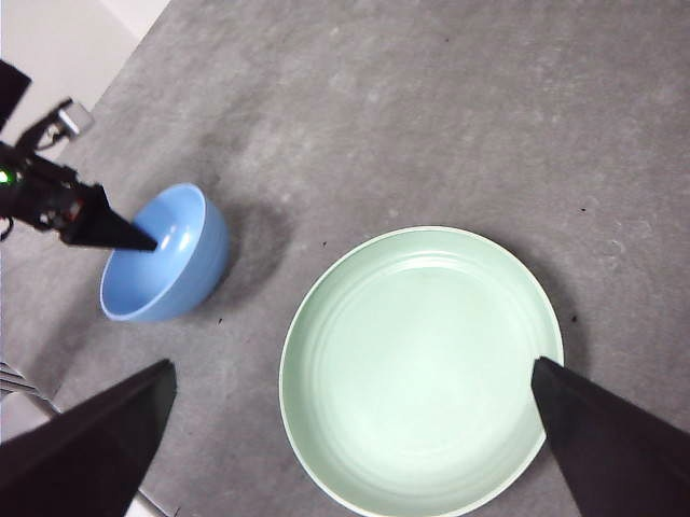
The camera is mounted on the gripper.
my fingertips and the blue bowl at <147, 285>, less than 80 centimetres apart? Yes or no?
yes
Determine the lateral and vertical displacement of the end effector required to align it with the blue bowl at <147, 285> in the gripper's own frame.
The gripper should go 20 centimetres left and 13 centimetres down.
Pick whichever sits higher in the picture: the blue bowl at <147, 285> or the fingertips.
In the picture, the blue bowl at <147, 285> appears higher than the fingertips.
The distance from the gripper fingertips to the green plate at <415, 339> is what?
I estimate 24 centimetres.
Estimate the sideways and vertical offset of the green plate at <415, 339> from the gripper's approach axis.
It's 4 centimetres right and 11 centimetres down.
